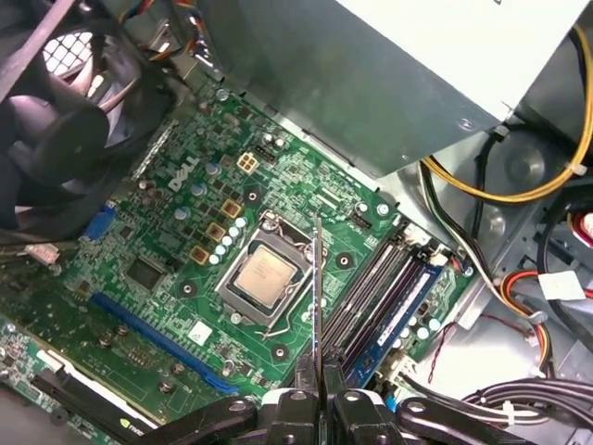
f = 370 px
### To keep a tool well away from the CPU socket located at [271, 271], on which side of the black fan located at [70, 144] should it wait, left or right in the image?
left

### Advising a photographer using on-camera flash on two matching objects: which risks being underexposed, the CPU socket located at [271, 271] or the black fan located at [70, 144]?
the CPU socket

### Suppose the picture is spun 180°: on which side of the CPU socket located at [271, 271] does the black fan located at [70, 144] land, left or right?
right

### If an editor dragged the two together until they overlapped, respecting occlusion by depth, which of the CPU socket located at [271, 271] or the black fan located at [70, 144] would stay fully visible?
the black fan

